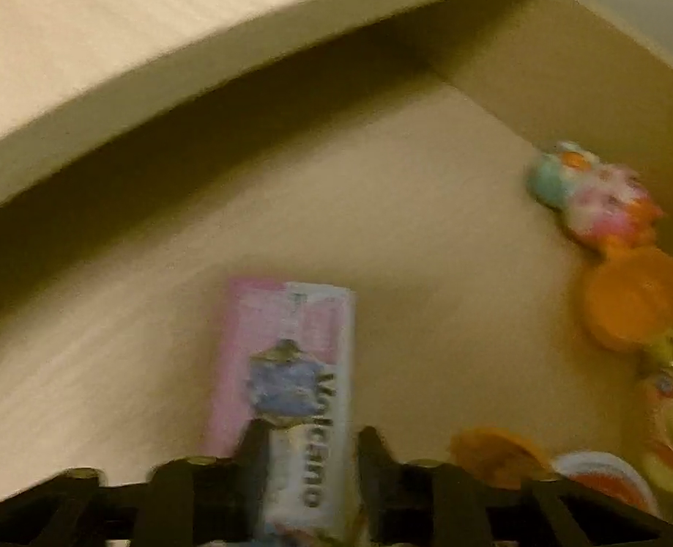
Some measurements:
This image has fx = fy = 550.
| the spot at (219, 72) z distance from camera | 13.8 centimetres |
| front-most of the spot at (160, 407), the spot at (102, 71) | the spot at (102, 71) |
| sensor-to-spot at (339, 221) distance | 24.8 centimetres |
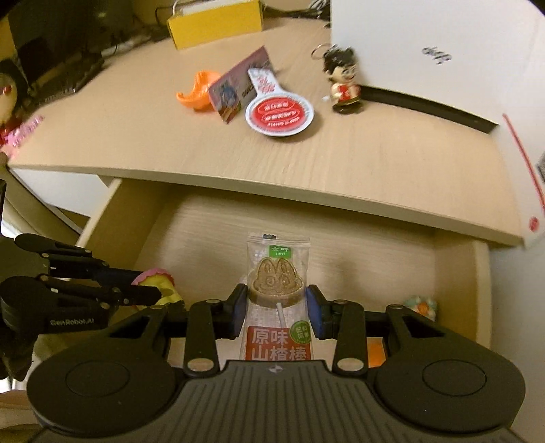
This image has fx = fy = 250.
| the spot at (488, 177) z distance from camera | 19.8 centimetres |
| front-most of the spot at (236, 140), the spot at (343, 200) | the spot at (343, 200) |
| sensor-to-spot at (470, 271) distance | 18.7 centimetres |
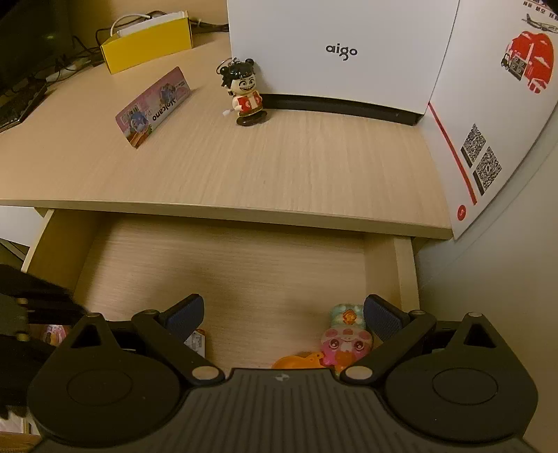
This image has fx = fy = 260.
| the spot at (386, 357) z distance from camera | 6.1 centimetres |
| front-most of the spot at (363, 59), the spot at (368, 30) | the spot at (368, 30) |
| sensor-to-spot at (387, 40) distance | 17.7 centimetres |
